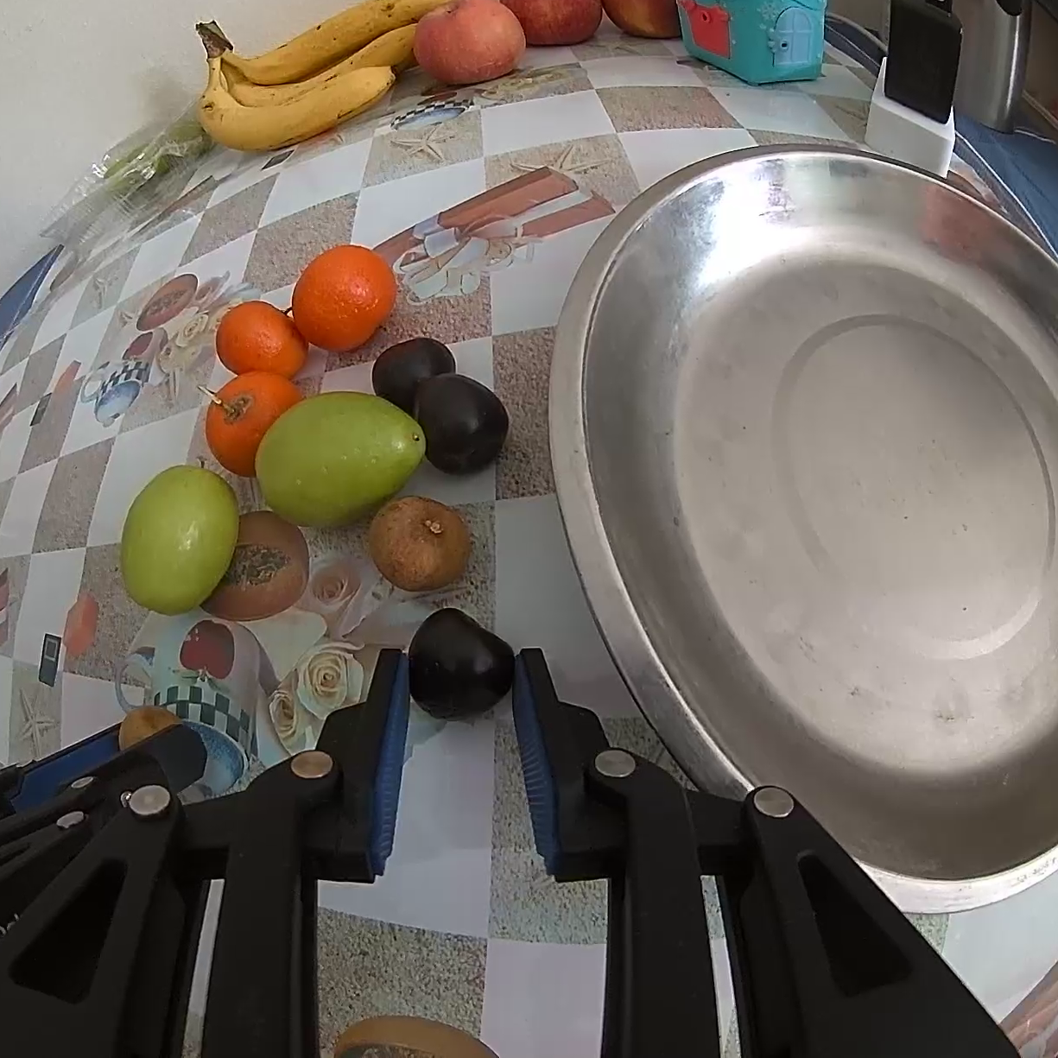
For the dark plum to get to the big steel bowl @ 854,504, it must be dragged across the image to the right.
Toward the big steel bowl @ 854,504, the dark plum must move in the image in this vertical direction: up.
